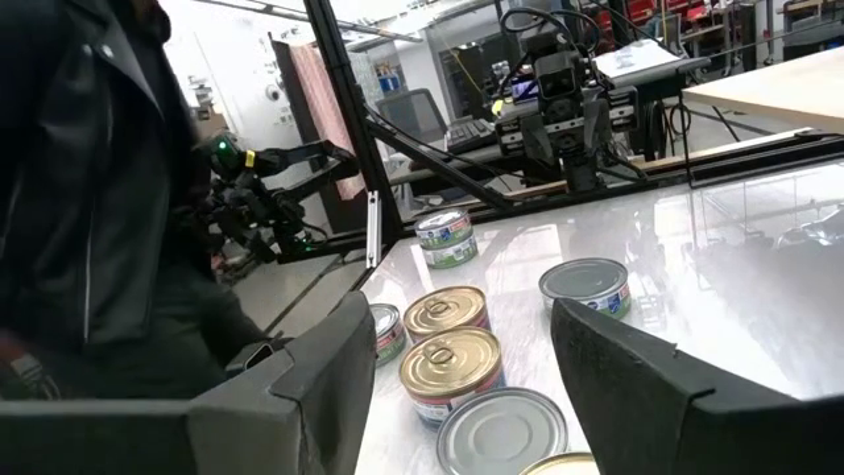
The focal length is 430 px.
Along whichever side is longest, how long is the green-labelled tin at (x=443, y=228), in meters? 0.080 meters
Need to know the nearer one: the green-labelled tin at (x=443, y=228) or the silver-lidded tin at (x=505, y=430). the silver-lidded tin
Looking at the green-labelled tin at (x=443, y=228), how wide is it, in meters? 0.054 meters
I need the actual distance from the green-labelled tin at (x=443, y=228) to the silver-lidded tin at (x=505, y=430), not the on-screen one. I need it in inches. 14.4 inches
